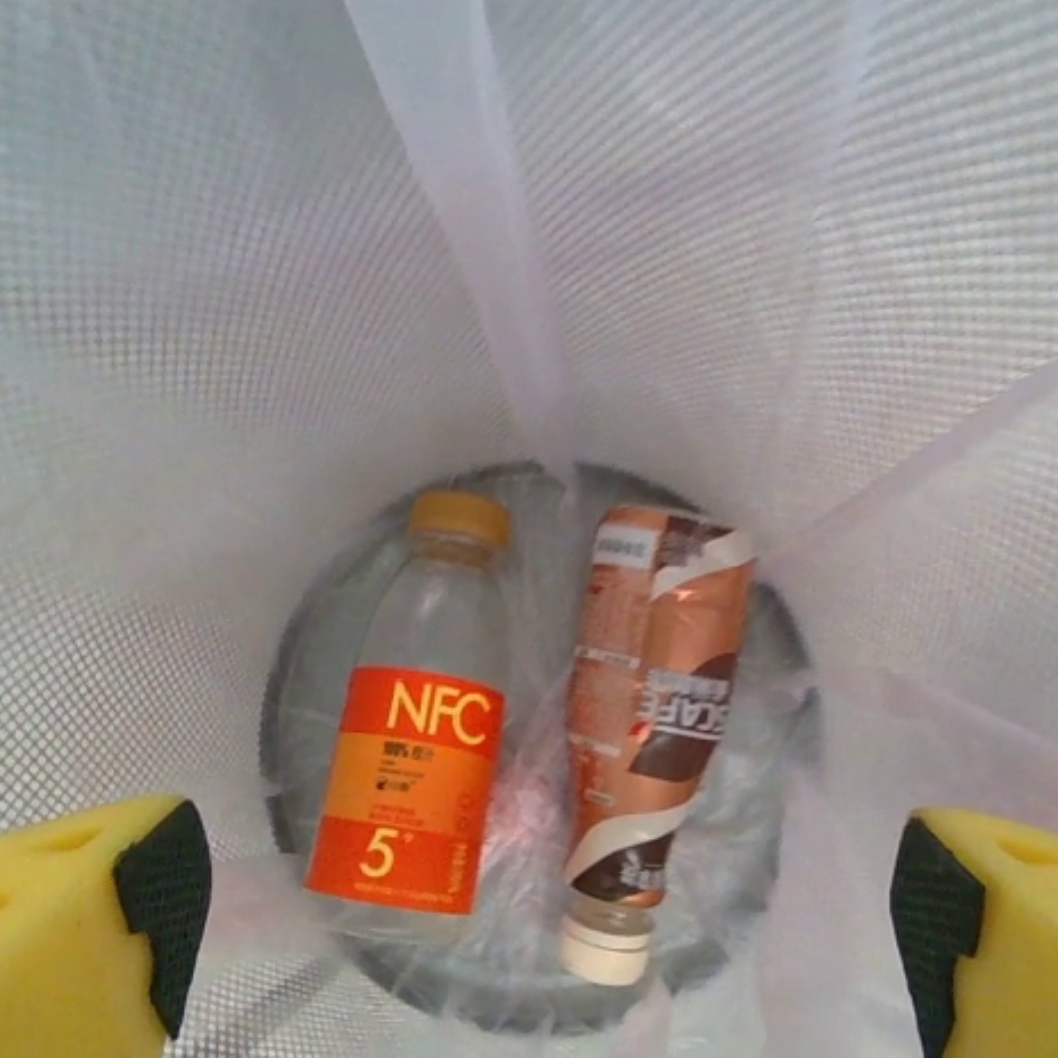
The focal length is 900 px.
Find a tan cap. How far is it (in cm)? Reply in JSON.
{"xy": [599, 956], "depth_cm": 30.5}
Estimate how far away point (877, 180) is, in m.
0.157
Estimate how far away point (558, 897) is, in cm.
33.0
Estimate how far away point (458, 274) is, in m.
0.219
